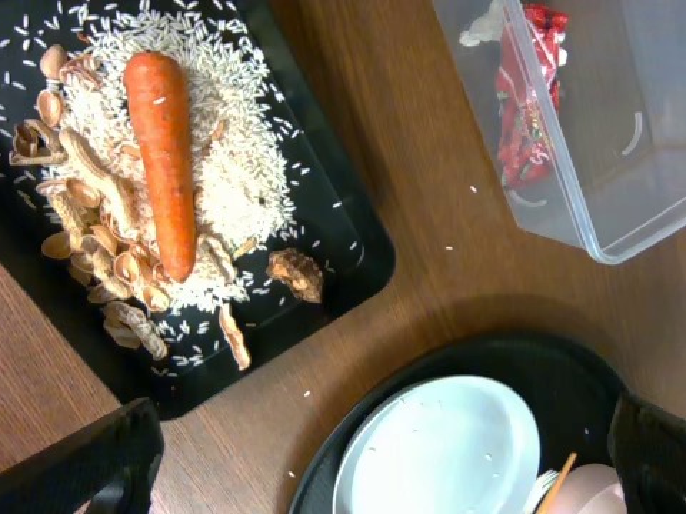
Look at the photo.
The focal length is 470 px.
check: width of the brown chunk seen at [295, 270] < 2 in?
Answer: Yes.
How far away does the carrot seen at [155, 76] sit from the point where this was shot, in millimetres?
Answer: About 249 mm.
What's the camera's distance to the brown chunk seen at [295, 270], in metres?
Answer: About 0.307 m.
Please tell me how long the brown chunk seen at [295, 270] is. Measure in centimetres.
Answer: About 4.2 cm.
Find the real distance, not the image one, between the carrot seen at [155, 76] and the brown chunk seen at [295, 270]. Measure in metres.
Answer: About 0.137 m.
